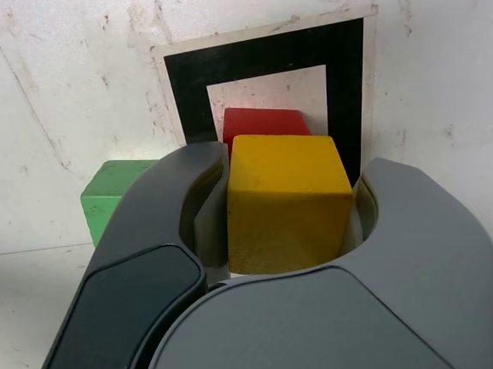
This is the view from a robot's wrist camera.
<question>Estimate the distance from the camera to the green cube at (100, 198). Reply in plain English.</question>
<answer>6.7 inches, roughly.</answer>
